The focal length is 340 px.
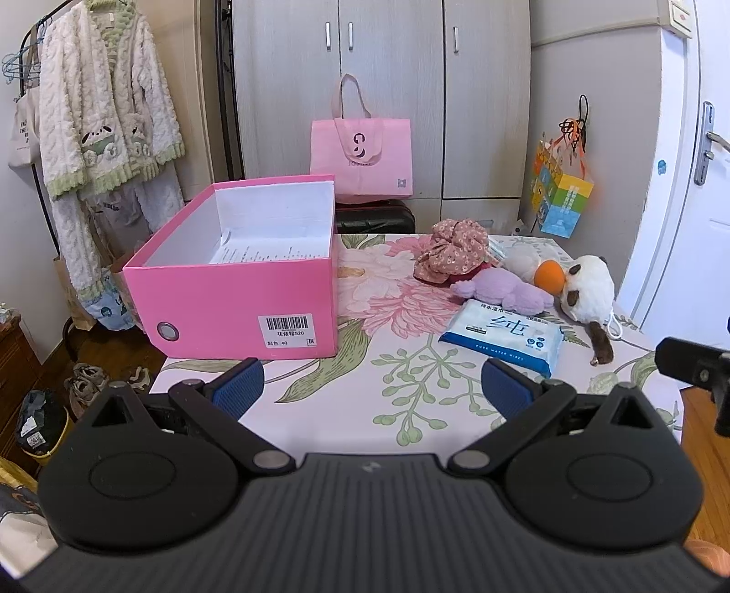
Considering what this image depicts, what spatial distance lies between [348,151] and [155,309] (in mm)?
846

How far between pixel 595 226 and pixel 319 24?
104.3 centimetres

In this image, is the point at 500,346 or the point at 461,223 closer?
the point at 500,346

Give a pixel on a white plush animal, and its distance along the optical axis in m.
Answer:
(589,288), 0.338 m

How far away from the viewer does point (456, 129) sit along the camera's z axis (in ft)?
3.585

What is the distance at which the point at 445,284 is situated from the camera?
44.6cm

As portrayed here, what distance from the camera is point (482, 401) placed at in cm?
27.9

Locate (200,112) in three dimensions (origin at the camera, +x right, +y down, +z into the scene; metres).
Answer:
(-0.628, -0.626, 1.043)

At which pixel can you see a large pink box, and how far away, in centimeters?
(237,292), 27.8 centimeters

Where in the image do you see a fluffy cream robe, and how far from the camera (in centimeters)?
(101,105), 65.0 centimeters

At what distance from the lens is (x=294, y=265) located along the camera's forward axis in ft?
0.882

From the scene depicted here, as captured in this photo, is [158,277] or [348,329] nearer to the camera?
[158,277]

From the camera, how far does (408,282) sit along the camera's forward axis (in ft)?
1.484

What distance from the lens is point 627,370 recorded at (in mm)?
290

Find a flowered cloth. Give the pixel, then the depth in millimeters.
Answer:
(365, 388), 296 millimeters

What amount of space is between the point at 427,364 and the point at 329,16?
1.084 meters

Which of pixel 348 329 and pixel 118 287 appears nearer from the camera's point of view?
pixel 348 329

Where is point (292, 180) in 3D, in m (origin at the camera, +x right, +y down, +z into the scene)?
(-0.119, -0.158, 0.510)

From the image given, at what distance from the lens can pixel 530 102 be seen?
1083 mm

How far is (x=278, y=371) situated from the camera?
1.023 ft

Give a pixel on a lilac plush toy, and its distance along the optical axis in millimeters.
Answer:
(507, 290), 371 millimeters

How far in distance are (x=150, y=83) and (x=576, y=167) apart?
1.374m
